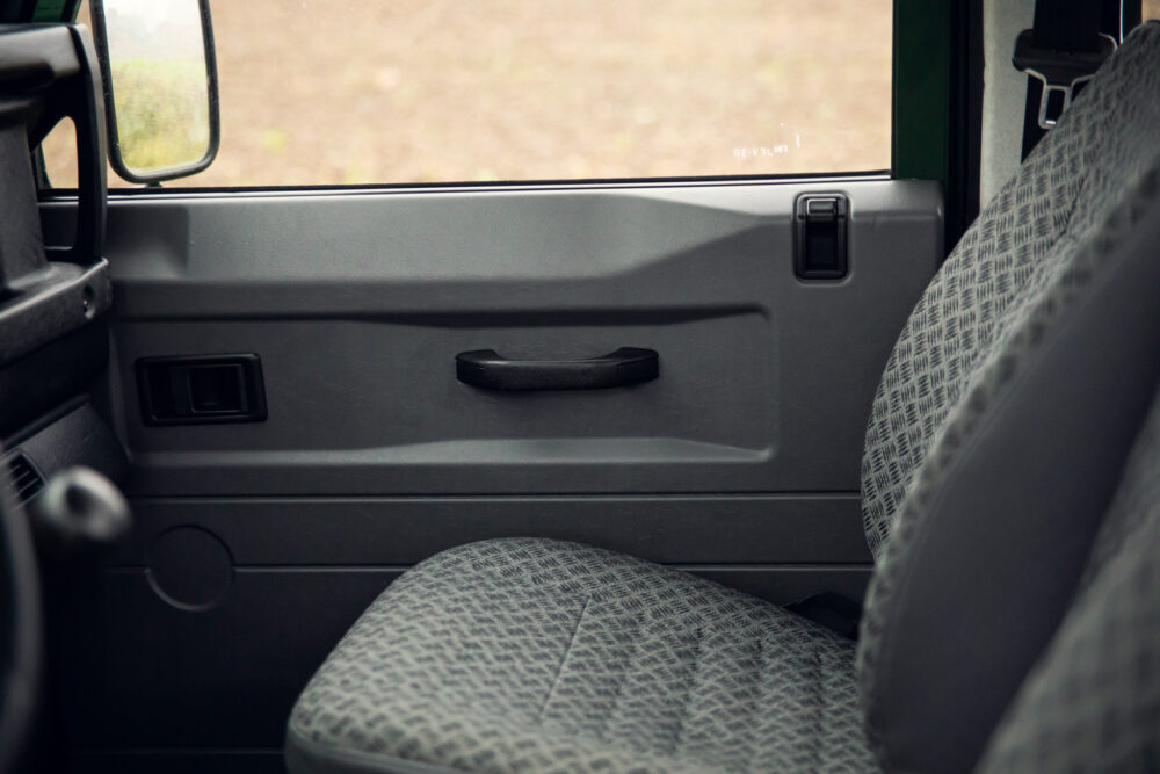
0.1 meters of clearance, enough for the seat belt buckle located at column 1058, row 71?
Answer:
yep
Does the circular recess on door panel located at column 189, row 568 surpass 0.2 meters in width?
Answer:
nope
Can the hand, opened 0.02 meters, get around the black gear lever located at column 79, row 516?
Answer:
nope
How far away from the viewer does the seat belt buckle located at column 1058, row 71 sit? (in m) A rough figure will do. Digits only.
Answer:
1.8
